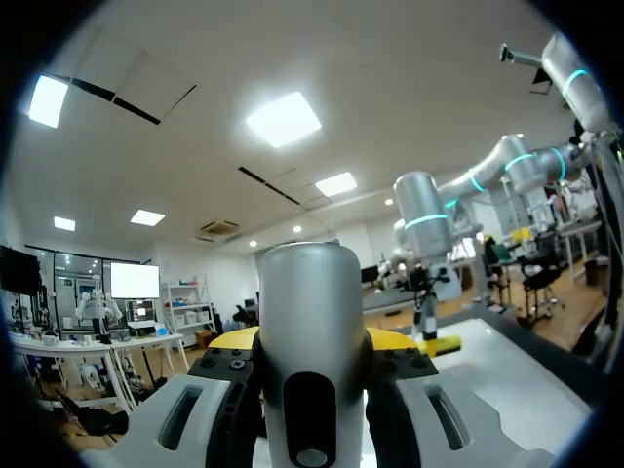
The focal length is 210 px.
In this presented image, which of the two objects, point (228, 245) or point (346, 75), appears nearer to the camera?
point (346, 75)

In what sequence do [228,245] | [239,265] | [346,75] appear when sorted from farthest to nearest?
[239,265]
[228,245]
[346,75]

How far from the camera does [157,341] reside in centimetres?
120.4

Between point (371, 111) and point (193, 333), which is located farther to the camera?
point (193, 333)

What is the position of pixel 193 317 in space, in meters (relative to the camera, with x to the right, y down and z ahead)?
(-2.757, 1.705, 3.809)

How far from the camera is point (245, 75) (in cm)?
120.5

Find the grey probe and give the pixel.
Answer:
(310, 292)

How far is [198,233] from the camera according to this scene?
414.5 cm

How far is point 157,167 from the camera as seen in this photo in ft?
6.003

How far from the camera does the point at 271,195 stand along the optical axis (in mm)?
3414

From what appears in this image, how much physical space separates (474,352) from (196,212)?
392.7cm

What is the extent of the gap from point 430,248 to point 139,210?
151.26 inches

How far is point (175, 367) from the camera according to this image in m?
2.292

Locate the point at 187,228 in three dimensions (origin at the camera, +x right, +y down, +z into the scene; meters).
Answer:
(-2.718, -0.265, 3.745)

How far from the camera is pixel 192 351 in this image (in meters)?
3.234

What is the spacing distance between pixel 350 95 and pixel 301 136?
76.9cm

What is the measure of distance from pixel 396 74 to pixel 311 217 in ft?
11.547

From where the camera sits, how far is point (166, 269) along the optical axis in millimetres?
3864
